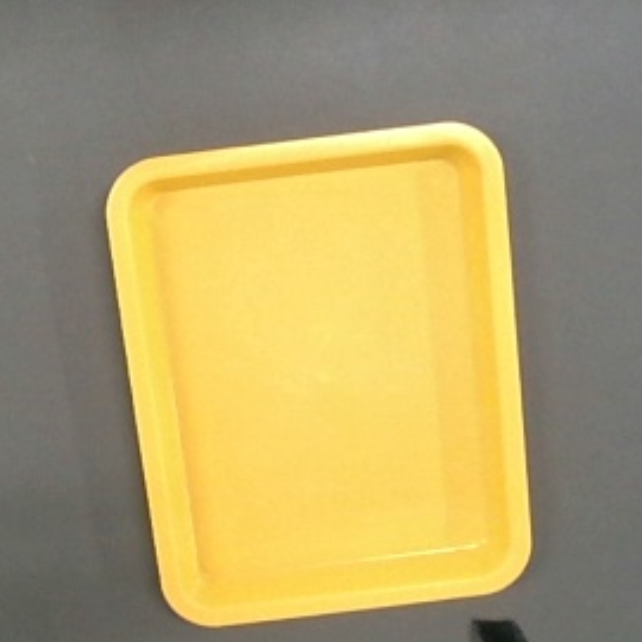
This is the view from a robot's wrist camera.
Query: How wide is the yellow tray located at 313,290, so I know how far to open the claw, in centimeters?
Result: ~26.4 centimeters
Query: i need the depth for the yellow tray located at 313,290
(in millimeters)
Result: ~649 millimeters
